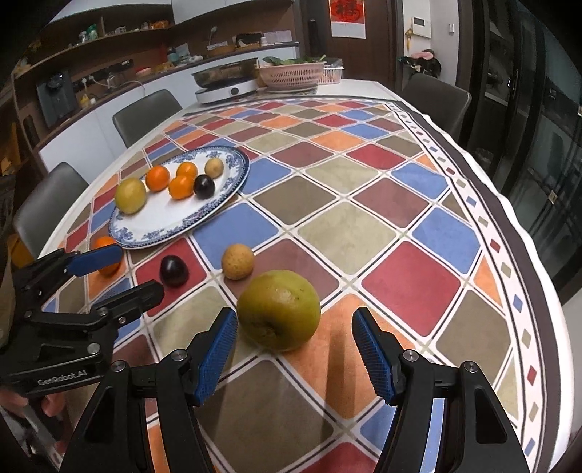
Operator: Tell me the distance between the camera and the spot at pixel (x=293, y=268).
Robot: 178 mm, roughly.
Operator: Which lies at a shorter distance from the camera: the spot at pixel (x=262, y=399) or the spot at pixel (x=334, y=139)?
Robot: The closer one is the spot at pixel (x=262, y=399).
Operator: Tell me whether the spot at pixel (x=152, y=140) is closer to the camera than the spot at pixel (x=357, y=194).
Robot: no
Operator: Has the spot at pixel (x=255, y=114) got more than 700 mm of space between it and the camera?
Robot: no
